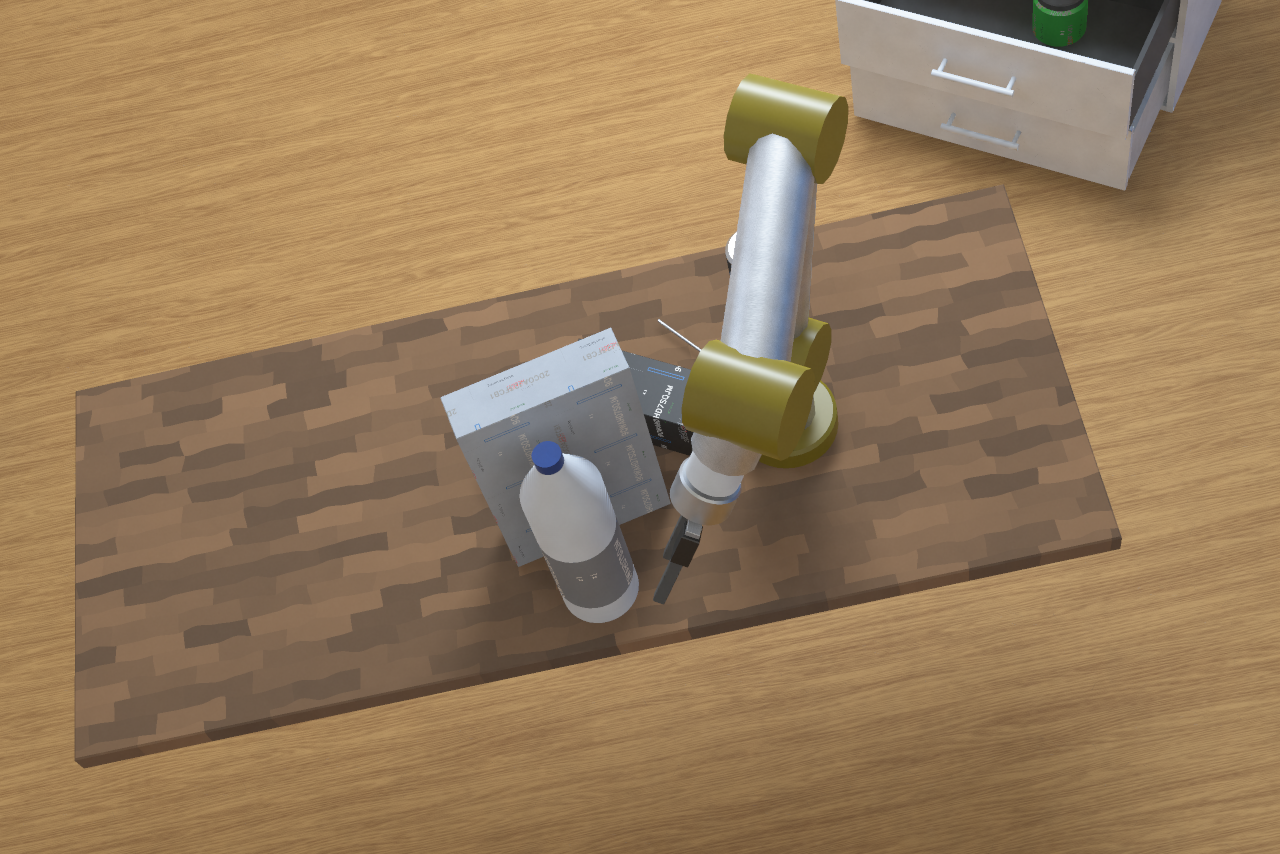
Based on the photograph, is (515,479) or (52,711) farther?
(52,711)

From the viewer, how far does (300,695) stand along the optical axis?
209.3 centimetres

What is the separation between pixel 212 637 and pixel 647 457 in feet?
1.825

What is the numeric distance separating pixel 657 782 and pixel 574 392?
95.0cm

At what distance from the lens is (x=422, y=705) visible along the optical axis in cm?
277.7

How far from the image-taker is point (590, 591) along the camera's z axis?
200.9 cm

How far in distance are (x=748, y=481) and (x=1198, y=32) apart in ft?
4.696

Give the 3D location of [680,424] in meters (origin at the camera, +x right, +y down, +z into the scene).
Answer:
(0.046, -0.003, 2.109)

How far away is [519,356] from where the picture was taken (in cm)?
227.8

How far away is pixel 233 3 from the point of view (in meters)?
3.583

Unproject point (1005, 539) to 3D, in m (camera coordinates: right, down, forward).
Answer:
(0.405, 0.125, 2.054)

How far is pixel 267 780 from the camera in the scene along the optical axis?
275.5cm

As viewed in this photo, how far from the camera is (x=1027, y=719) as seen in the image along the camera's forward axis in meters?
2.621

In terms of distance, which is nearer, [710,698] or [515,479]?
[515,479]

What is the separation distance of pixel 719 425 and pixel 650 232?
1.494 metres

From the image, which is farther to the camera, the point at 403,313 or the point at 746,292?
the point at 403,313

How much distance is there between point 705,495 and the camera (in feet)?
5.837
